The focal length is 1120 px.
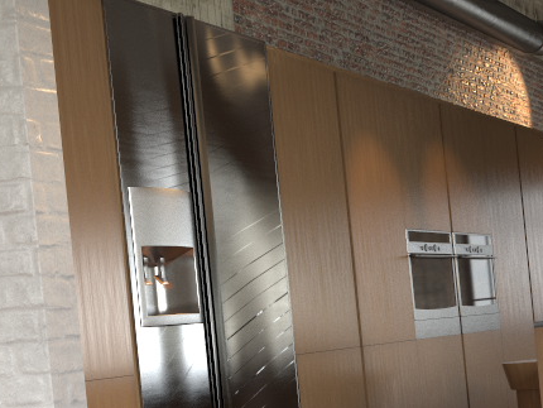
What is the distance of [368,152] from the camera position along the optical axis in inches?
308

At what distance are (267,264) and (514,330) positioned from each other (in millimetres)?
4150

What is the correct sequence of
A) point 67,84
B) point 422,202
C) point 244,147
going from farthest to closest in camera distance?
1. point 422,202
2. point 244,147
3. point 67,84

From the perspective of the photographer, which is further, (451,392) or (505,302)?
(505,302)

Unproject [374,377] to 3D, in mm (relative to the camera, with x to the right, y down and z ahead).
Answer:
(680, 1142, 7433)

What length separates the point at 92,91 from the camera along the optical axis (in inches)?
208

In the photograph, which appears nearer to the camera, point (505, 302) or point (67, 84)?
point (67, 84)

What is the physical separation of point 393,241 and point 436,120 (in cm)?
139

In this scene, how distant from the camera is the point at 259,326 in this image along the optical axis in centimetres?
624

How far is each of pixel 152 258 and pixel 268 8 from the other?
3696mm

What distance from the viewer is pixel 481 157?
9730 mm

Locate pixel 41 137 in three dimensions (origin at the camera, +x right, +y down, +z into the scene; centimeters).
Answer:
(-79, -23, 382)

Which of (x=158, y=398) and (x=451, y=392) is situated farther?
(x=451, y=392)

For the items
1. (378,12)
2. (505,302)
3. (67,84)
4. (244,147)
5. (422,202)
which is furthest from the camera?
(378,12)

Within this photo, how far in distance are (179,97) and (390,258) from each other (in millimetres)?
2567

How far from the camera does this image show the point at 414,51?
11.2 metres

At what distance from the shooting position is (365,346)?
7.38 metres

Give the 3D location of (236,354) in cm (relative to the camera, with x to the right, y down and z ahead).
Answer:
(-18, 81, 600)

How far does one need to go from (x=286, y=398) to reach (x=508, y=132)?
4806 mm

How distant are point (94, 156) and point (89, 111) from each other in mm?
207

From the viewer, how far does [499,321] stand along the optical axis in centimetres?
961

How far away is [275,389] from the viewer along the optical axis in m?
6.30

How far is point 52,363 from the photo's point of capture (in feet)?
12.1
